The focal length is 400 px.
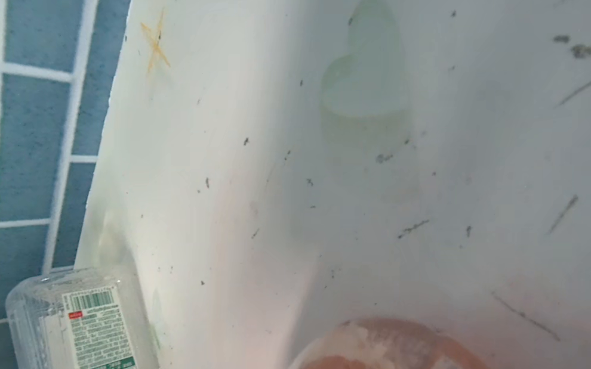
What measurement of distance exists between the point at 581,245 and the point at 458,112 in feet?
0.143

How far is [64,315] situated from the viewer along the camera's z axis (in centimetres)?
22.8

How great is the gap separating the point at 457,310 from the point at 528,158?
42mm

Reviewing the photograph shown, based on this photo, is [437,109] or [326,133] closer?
[437,109]

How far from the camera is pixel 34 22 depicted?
26.5cm

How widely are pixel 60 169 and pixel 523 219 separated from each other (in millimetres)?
332

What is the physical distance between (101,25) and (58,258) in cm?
21.1

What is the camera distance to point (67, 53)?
0.283 meters

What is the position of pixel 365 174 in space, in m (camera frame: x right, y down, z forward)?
(0.023, -0.002, 0.129)

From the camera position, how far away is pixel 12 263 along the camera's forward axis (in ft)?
1.211

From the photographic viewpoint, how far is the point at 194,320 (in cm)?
21.2

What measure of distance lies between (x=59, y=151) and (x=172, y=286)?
154 mm

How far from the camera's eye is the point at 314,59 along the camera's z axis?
146 millimetres

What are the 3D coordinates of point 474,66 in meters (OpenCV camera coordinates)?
(0.046, -0.028, 0.103)

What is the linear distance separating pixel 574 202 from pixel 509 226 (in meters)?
0.015

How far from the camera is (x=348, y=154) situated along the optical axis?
5.28 inches

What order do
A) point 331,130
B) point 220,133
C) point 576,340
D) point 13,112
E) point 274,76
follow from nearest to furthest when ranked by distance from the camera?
1. point 576,340
2. point 331,130
3. point 274,76
4. point 220,133
5. point 13,112

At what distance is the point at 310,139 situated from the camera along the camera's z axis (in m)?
0.147

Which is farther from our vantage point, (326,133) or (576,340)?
(326,133)

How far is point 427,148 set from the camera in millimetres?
112

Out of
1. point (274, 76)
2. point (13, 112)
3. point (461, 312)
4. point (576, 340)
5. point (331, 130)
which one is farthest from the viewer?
point (13, 112)

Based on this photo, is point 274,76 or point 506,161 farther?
point 274,76

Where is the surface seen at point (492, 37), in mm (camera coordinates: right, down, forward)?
(49, -33, 100)
